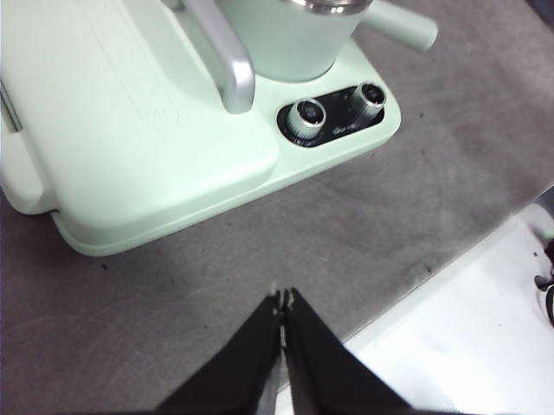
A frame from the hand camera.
i need the depth for the grey counter at <173, 293>
Roughly is fine.

I'd say 0.32 metres.

Please estimate how far point <75, 377> lies from the grey counter at <173, 293>. Roughly is fine.

0.09 metres

If you measured from the camera, how much farther would point <312, 274> be than point <75, 377>? Roughly is fine.

Just about 0.10 metres.

the depth at point <119, 22>? Roughly is fine.

Depth: 0.31 metres.

